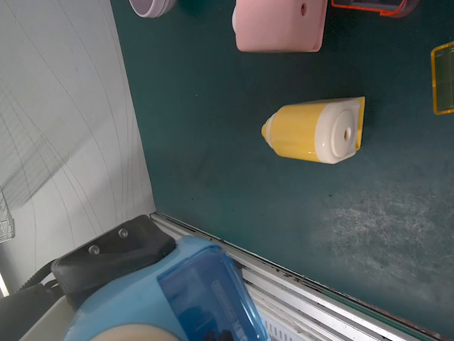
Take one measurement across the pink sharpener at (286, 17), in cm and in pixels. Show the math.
Physical size: about 8.4 cm
Endpoints: (232, 17), (324, 17)
Apparent size = 324 - 232 = 92 px
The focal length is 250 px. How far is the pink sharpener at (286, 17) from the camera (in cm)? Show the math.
Distance from the camera = focal length * physical size / apparent size = 250 * 8.4 / 92 = 22.8 cm
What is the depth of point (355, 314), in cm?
31.6
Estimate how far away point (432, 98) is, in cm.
20.8
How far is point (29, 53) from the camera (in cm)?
54.1
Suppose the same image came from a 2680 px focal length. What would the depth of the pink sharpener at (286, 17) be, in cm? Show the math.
Distance from the camera = focal length * physical size / apparent size = 2680 * 8.4 / 92 = 244.7 cm
